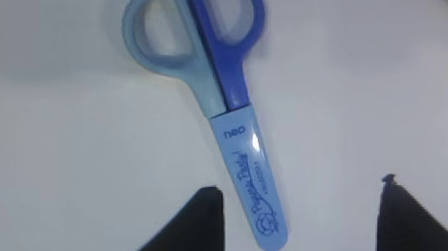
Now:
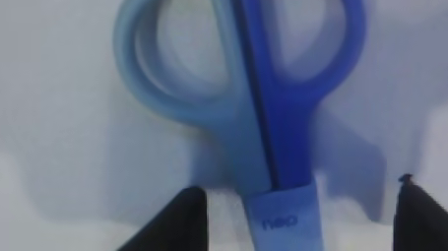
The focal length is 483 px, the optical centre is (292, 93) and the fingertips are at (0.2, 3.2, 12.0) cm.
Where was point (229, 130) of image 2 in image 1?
[196, 77]
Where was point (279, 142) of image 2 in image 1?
[226, 81]
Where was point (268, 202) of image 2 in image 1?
[225, 119]
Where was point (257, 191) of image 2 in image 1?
[217, 114]
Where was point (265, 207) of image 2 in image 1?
[224, 123]
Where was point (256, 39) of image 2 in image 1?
[204, 21]
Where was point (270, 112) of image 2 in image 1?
[219, 63]
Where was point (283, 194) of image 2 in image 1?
[233, 113]
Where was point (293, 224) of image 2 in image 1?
[243, 132]
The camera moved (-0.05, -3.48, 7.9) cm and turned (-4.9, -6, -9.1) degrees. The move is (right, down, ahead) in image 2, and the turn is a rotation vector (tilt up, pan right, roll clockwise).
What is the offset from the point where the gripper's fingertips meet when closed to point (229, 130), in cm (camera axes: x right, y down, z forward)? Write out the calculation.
In image 1: (196, 77)
Lens distortion: small
Corrected for the turn = (196, 77) rotated by (4.9, 6, 9.1) degrees = (254, 25)
Parallax in y = 25 - 130 = -105 px
Pixels from centre = 25 - 93 = -68 px
Depth = (focal length · move down - pixels from centre · move ahead) / parallax = (483 · (-3.48) - (-68) · 7.9) / (-105) = (-1680.84 - (-537.2)) / (-105) = -1143.64 / (-105) = 10.9 cm
Right of the camera = (x - centre x) · depth / focal length = (229 - 292) · 10.9 / 483 = -1.4 cm
Down from the camera = (y - centre y) · depth / focal length = (130 - 93) · 10.9 / 483 = 0.8 cm
Offset = (right, down, depth) - fingertips = (-1.4, 0.8, 10.9) - (0.2, 3.2, 12.0) = (-1.6, -2.4, -1.1) cm
Between the fingers? no
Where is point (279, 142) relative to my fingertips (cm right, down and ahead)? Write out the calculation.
In image 1: (226, 81)
Lens distortion: small
Corrected for the turn = (226, 81) rotated by (4.9, 6, 9.1) degrees = (283, 34)
Parallax in y = 34 - 142 = -108 px
Pixels from centre = 34 - 93 = -59 px
Depth = (focal length · move down - pixels from centre · move ahead) / parallax = (483 · (-3.48) - (-59) · 7.9) / (-108) = (-1680.84 - (-466.1)) / (-108) = -1214.74 / (-108) = 11.2 cm
Right of the camera = (x - centre x) · depth / focal length = (279 - 292) · 11.2 / 483 = -0.3 cm
Down from the camera = (y - centre y) · depth / focal length = (142 - 93) · 11.2 / 483 = 1.1 cm
Offset = (right, down, depth) - fingertips = (-0.3, 1.1, 11.2) - (0.2, 3.2, 12.0) = (-0.5, -2.1, -0.8) cm
Between the fingers? no
